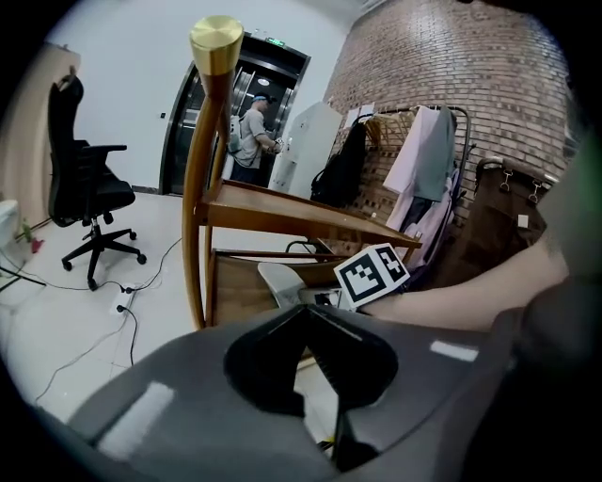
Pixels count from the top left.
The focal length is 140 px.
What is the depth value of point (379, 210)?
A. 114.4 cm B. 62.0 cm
A.
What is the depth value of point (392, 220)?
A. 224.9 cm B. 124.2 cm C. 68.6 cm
C.
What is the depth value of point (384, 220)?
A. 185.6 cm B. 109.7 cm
B.
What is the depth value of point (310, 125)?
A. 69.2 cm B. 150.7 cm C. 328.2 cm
B.
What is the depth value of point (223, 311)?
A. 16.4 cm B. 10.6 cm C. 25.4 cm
C.
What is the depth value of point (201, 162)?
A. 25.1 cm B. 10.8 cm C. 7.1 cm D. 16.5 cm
B.
